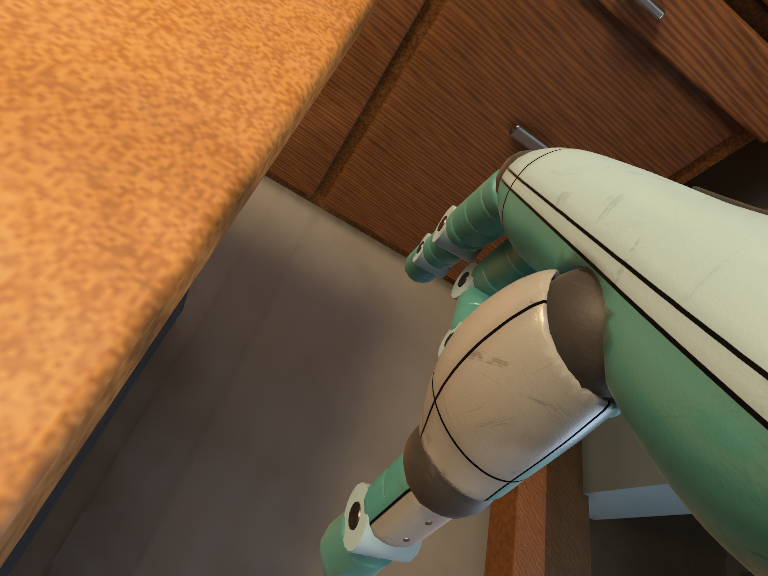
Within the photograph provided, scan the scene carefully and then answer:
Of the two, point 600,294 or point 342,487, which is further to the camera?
point 342,487

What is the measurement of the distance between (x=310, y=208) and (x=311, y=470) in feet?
3.050

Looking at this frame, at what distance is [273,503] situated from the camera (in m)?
1.160

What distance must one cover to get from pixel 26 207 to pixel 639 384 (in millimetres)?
294

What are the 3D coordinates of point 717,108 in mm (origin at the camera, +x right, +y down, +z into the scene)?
(808, -435, 1068)

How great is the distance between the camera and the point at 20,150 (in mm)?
250

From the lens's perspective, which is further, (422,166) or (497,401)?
(422,166)

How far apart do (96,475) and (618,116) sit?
1.543 meters

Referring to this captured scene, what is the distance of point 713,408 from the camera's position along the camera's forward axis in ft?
0.186

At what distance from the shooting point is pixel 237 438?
1.191 metres

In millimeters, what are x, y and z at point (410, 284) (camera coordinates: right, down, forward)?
(105, -14, 1753)

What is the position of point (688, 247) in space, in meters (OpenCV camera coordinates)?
(0.048, -0.006, 0.069)

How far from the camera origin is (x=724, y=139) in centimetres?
112.0

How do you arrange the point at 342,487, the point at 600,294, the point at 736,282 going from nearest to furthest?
the point at 736,282 < the point at 600,294 < the point at 342,487

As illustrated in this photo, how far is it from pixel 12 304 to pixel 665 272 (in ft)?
0.881

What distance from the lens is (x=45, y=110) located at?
0.269 metres

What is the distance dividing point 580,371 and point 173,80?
35.5cm

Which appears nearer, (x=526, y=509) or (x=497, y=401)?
(x=497, y=401)

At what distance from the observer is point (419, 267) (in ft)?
0.741

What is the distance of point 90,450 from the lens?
1027mm

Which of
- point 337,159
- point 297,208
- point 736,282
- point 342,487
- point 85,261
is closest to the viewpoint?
point 736,282

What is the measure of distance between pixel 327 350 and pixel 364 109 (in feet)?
2.502

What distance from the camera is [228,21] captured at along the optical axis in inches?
15.23
